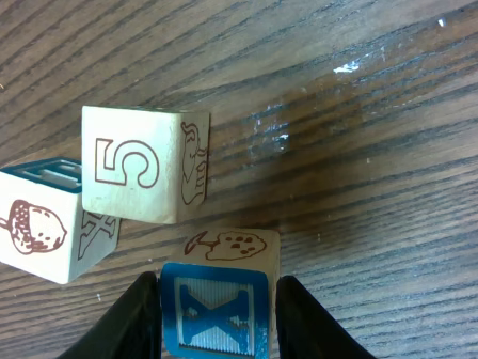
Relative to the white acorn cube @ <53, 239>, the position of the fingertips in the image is lower.
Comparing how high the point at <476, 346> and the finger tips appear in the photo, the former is lower.
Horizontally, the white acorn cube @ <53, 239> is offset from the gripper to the left.
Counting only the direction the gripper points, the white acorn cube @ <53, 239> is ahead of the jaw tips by 1.4cm.
